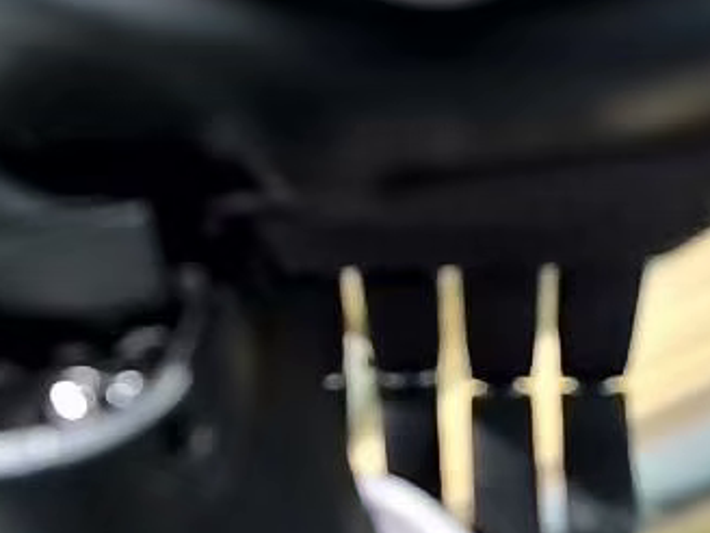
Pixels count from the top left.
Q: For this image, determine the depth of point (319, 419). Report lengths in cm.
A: 7.6 centimetres
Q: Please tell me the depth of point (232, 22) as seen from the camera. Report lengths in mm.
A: 51 millimetres
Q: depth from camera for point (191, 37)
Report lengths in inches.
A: 2.0 inches
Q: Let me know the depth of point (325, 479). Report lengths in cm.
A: 7.6 centimetres
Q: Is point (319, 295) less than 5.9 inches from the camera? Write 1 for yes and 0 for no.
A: 1
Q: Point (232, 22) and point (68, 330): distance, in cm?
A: 3.3 centimetres
